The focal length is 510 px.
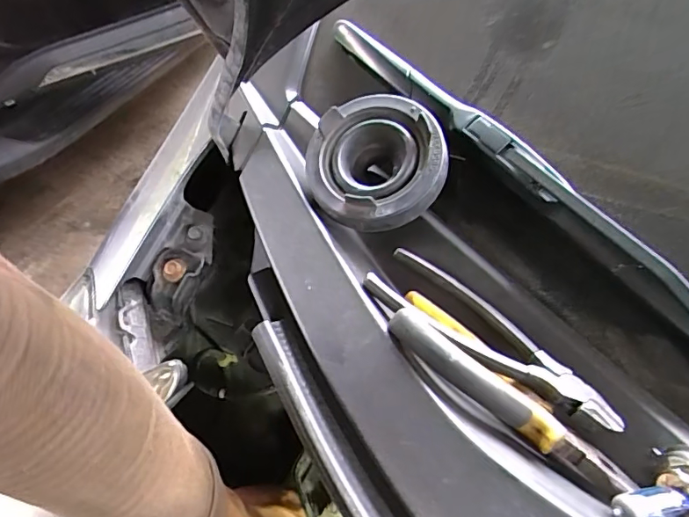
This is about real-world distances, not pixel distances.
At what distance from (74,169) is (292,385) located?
189.0 cm

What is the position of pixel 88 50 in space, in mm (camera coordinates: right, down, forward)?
(-631, -512, 1245)

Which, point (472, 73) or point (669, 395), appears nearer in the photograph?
point (669, 395)

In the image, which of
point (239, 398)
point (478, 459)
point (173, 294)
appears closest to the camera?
point (478, 459)

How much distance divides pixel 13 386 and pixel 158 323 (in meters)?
0.195

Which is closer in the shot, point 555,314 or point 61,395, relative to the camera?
point 61,395

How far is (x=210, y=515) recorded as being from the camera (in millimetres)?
278

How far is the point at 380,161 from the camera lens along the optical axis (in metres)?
0.331

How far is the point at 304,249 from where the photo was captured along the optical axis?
30.2 cm

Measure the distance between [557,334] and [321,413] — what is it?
14.1 centimetres

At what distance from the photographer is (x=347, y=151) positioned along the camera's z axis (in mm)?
323

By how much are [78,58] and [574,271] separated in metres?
1.335

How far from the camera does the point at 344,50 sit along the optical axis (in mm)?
387

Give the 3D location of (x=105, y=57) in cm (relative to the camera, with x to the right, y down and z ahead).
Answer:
(-60.2, -50.5, 127.2)

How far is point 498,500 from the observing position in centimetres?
22.4

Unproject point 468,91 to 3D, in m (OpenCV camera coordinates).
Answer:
(0.084, -0.113, 0.341)

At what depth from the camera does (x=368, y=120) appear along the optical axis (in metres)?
0.322

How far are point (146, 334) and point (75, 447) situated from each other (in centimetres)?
15.0

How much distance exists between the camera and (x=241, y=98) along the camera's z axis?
14.57 inches

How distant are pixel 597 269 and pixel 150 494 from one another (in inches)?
10.54

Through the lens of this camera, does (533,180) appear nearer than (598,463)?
No

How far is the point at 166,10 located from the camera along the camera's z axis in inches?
49.47

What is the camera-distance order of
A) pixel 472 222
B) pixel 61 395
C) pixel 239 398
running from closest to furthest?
1. pixel 61 395
2. pixel 472 222
3. pixel 239 398
